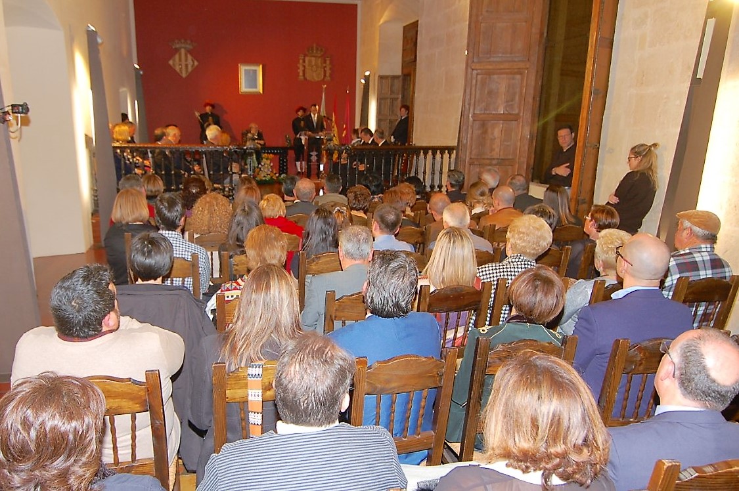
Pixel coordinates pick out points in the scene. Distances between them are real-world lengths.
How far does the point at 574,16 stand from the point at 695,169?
161 inches

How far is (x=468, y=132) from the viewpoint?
8016 mm

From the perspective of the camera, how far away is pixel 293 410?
4.74 feet

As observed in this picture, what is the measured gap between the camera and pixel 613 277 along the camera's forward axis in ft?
11.0

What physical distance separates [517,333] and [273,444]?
4.15ft

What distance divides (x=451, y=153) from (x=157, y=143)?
14.0 ft

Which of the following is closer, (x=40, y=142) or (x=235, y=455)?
(x=235, y=455)

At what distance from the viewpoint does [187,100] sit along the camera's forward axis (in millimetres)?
13531

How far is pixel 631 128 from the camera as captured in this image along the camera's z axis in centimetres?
596

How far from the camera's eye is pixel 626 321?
247 cm

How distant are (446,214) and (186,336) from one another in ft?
6.73

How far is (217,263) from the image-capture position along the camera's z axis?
13.4ft

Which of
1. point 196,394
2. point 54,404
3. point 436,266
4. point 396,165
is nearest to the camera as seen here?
point 54,404

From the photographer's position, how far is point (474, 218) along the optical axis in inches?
214

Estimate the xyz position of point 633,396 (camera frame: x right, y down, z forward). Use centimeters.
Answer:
(112, 64, 242)

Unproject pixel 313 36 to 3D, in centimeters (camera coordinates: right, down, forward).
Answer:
(-134, -502, 1368)

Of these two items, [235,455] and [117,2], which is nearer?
[235,455]

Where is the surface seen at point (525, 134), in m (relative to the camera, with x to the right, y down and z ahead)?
(2.16, -1.54, 7.93)

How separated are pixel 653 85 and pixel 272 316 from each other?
5.08m

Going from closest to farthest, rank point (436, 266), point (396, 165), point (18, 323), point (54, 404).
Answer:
point (54, 404)
point (436, 266)
point (18, 323)
point (396, 165)

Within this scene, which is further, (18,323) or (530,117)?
(530,117)

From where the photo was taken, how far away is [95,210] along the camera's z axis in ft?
26.9

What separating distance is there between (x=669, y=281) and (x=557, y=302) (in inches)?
59.9
